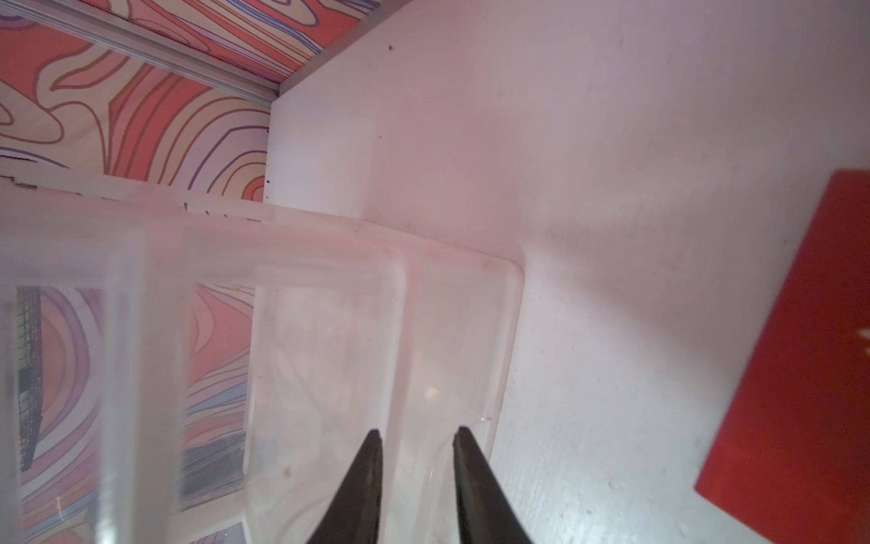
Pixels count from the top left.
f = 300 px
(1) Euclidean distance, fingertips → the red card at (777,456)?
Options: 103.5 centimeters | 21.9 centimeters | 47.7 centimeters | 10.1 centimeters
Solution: 10.1 centimeters
